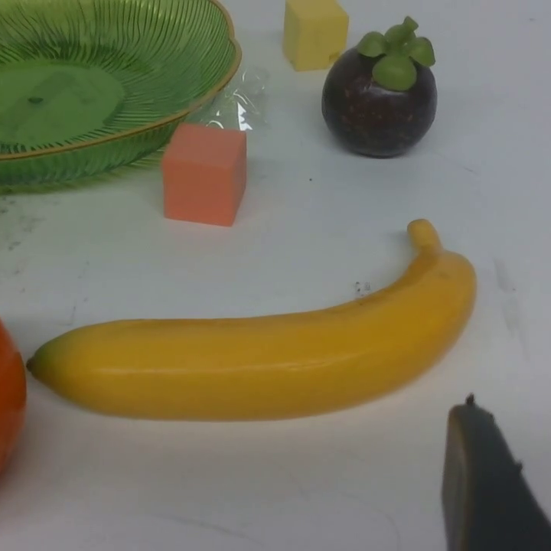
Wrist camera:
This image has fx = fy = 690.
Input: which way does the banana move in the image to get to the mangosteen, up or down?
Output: Up.
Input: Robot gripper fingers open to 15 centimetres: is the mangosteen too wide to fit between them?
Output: No.
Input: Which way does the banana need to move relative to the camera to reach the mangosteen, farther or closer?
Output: Farther.
